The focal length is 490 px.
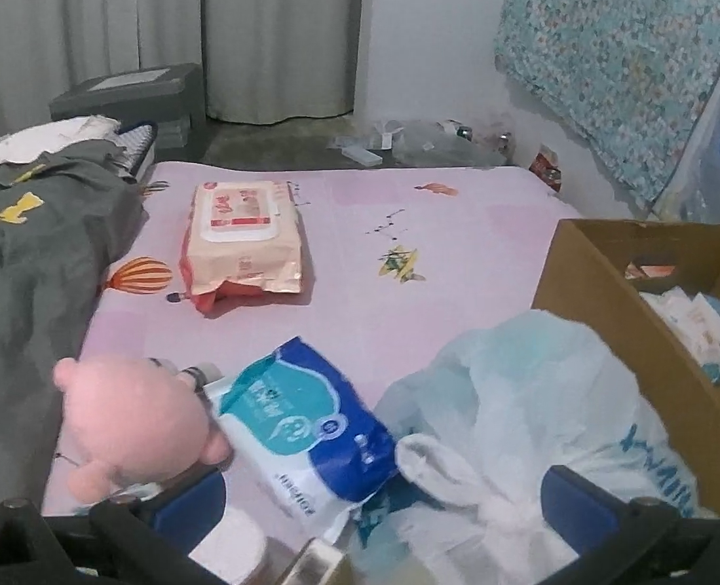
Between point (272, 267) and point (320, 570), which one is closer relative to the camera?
point (320, 570)

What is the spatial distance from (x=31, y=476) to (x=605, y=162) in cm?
155.6

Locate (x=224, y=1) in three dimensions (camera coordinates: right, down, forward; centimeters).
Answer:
(-63.0, -136.1, 191.4)

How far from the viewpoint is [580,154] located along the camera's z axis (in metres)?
1.498

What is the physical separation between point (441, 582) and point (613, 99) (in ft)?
4.867

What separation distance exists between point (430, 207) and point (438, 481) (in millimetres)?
436

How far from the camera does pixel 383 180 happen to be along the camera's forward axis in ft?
2.241

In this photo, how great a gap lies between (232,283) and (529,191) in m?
0.473

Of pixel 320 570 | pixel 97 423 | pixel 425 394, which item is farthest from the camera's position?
pixel 425 394

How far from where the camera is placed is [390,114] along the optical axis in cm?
208.9

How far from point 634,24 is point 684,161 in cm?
45.1

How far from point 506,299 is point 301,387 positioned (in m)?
0.252

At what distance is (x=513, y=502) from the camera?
20.3 cm

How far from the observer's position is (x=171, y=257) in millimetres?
488

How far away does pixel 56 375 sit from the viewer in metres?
0.273

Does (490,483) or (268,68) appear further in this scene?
(268,68)

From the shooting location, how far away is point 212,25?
1.978 m

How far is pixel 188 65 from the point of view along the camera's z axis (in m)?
1.799

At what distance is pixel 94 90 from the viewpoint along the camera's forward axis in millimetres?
1622

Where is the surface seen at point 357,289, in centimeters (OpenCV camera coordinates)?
(-0.3, -0.3, 47.4)

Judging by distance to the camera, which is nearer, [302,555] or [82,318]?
[302,555]

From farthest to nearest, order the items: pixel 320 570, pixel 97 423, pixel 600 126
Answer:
pixel 600 126 > pixel 97 423 > pixel 320 570

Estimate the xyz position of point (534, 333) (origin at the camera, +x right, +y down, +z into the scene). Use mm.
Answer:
(103, 23, 277)
